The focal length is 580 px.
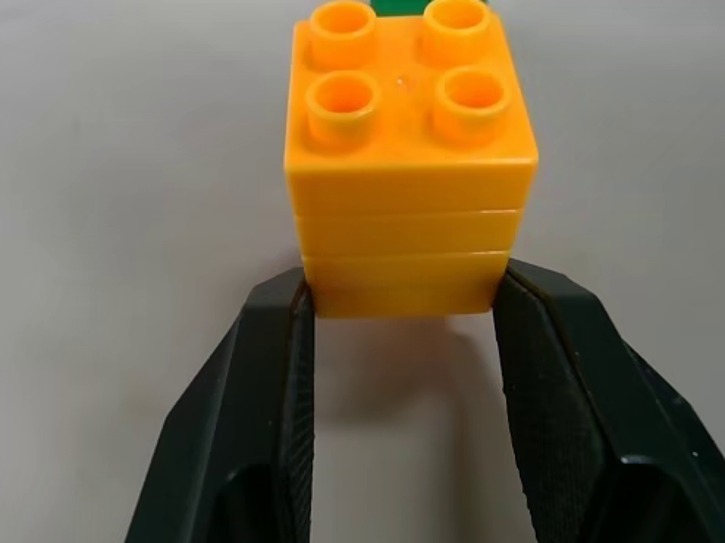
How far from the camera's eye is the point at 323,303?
101 millimetres

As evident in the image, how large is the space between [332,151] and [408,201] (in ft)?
0.04

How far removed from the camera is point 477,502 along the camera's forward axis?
89mm

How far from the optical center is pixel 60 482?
3.69 inches

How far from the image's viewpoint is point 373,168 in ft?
0.24

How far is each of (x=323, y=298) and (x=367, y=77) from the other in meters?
0.04

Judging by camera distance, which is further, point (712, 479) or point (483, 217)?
point (483, 217)

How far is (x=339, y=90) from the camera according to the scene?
7.9 centimetres

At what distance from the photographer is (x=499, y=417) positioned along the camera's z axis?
3.68 inches

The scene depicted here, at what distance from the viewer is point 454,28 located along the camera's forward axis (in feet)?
0.28

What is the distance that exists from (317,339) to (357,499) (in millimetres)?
26

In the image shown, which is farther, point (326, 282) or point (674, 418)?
point (326, 282)

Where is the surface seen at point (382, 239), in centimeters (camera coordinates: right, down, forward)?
(0.3, -0.5, 8.6)

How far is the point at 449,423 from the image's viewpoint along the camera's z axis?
94 mm

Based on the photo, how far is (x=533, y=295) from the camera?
0.09m

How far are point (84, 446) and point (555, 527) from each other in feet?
0.25

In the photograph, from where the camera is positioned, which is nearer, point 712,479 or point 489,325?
point 712,479

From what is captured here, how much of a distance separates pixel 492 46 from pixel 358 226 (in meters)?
0.03

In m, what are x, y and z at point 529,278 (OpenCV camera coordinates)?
(0.026, 0.001, 0.090)

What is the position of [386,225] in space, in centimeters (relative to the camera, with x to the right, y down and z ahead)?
(0.3, -0.7, 8.3)
